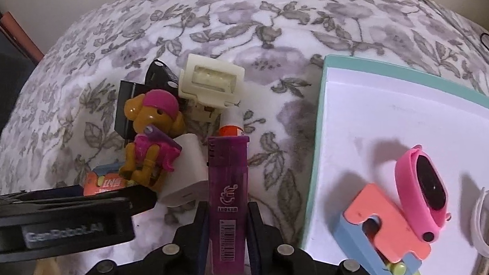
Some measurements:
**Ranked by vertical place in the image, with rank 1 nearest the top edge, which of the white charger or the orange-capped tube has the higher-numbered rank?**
The white charger

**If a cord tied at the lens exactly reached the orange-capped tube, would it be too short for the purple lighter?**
No

